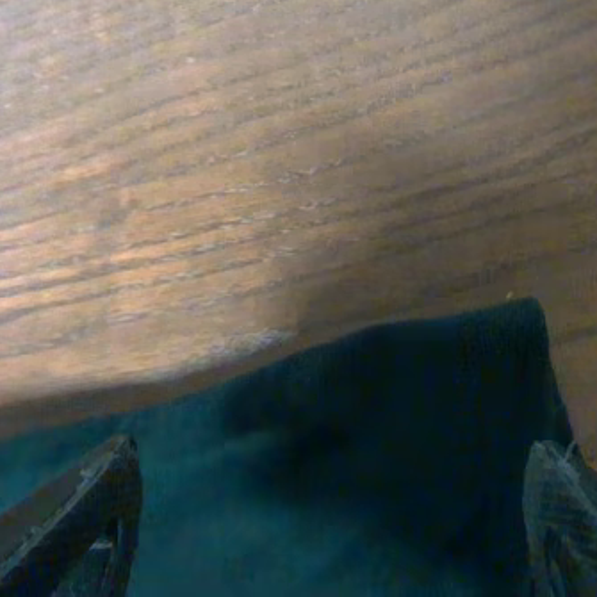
Q: Report fingertip-to-dark fabric at 332,469 range. [cm] Tell me briefly.
A: I'd put it at 4.2 cm.
